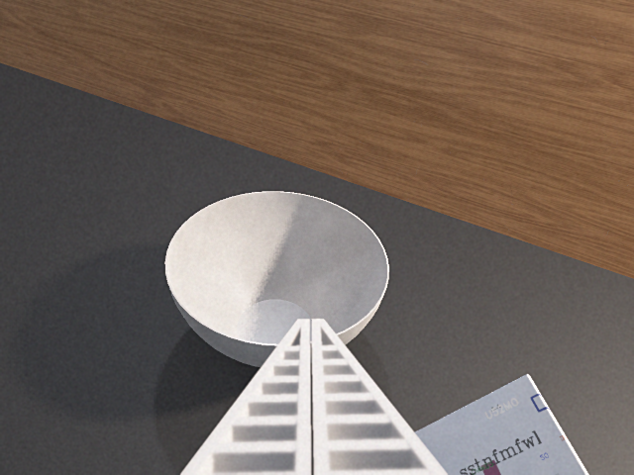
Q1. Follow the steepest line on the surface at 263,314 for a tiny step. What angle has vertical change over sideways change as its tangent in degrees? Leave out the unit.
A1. 0

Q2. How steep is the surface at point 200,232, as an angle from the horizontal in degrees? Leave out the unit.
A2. 76

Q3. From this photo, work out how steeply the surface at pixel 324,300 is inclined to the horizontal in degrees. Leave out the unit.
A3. 49

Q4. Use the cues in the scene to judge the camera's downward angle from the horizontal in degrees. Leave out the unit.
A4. 40

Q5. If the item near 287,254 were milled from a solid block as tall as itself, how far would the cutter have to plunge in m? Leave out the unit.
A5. 0.094

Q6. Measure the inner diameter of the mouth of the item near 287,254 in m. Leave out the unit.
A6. 0.175

